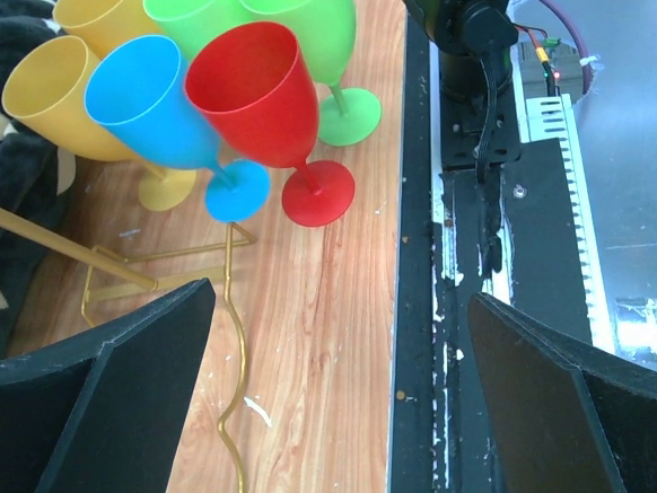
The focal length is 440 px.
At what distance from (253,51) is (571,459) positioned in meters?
0.321

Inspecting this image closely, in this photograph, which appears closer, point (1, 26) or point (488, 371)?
point (488, 371)

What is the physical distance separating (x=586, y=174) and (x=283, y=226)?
27.5cm

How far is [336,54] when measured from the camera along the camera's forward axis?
355 mm

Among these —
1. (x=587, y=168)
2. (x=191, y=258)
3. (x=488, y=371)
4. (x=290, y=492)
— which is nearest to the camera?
(x=488, y=371)

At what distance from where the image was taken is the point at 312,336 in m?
0.380

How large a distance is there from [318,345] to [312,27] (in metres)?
0.251

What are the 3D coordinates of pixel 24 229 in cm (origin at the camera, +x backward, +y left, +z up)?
(-28.5, 19.5, 1.1)

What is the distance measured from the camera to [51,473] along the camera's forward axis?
0.072m

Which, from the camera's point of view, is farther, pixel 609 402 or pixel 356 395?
pixel 356 395

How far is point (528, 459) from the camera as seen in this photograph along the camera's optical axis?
0.098 m

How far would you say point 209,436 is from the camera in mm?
372

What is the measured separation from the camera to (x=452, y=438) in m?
0.320

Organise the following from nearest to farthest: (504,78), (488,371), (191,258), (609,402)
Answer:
(609,402) < (488,371) < (504,78) < (191,258)

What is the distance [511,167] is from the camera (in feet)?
1.264

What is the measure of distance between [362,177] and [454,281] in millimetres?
136

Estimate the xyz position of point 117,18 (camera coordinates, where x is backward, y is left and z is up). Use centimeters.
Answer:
(-37.4, 17.9, 19.4)

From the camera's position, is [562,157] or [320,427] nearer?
[320,427]

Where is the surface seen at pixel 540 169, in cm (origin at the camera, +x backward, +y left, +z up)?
(-37.8, -18.5, 6.7)

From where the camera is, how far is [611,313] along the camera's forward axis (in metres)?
0.319

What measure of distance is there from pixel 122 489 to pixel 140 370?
0.95 inches

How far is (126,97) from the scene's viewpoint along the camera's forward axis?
36.2 centimetres

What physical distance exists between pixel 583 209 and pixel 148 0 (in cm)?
39.7
